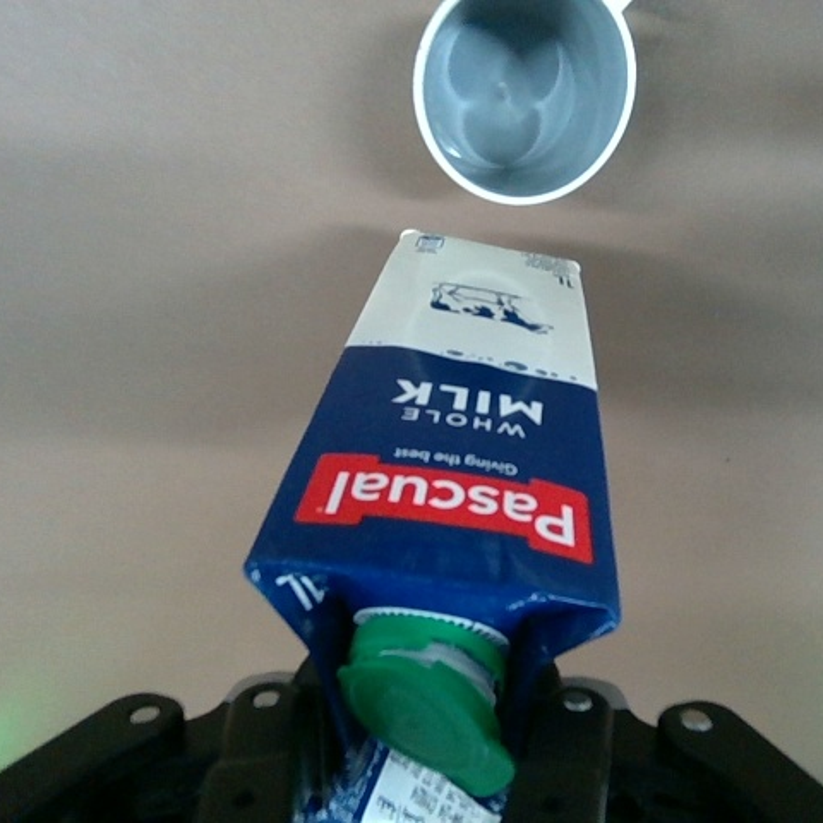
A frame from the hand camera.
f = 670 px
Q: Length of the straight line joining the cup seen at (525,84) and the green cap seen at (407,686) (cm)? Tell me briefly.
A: Looks like 29.6 centimeters.
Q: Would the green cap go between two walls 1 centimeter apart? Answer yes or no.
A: no
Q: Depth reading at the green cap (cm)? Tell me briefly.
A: I'd estimate 10.8 centimeters.
